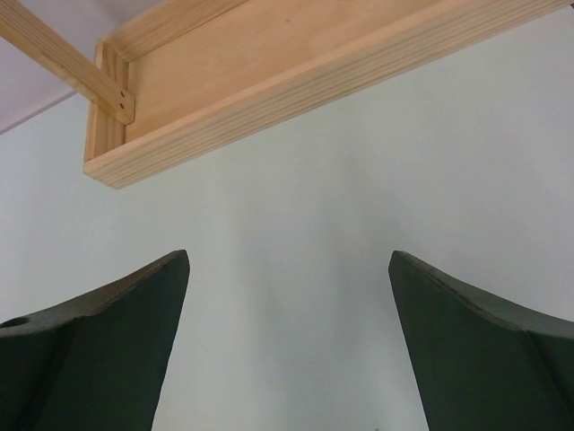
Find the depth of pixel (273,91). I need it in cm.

35.6 centimeters

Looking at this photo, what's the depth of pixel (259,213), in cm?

36.4 centimeters

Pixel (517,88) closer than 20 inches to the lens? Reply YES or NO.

YES

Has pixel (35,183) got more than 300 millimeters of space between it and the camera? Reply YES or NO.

YES

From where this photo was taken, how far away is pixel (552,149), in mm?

281 millimeters

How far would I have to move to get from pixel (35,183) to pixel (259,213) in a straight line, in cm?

40.6 centimeters

